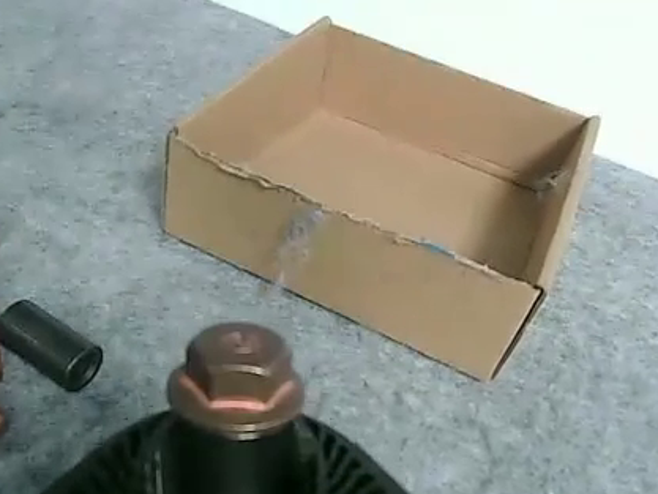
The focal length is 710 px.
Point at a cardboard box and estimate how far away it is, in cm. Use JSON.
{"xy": [368, 175], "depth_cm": 35.9}
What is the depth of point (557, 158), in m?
0.357
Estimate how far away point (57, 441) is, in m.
0.224
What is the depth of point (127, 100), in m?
0.380
